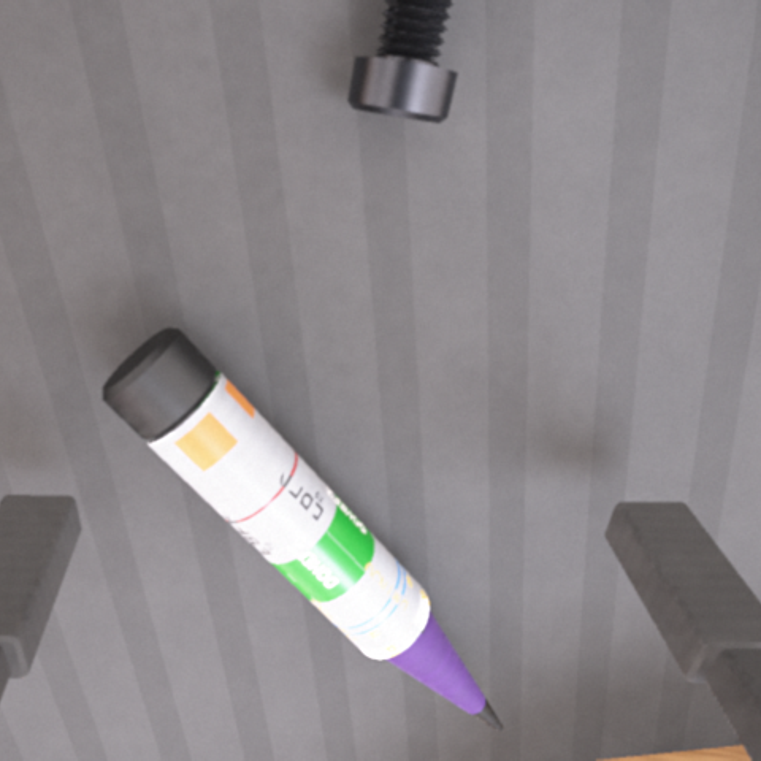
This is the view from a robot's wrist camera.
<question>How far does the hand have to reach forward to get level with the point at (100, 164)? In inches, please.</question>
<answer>The forward distance from the fingertips along the gripper's pointing direction to the point at (100, 164) is 0.7 inches.</answer>
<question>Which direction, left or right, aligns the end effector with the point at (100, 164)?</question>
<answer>Horizontally, the point at (100, 164) is offset from the gripper to the left.</answer>
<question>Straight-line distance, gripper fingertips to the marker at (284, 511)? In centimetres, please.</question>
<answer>The gap from the gripper tips to the marker at (284, 511) is around 1.0 centimetres.</answer>
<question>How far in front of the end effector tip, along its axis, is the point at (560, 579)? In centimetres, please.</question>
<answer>Moving straight along its axis, the tool tip reaches the level of the point at (560, 579) after 0.9 centimetres.</answer>
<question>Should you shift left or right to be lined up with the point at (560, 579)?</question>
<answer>The side of the gripper that the point at (560, 579) is on is the right.</answer>
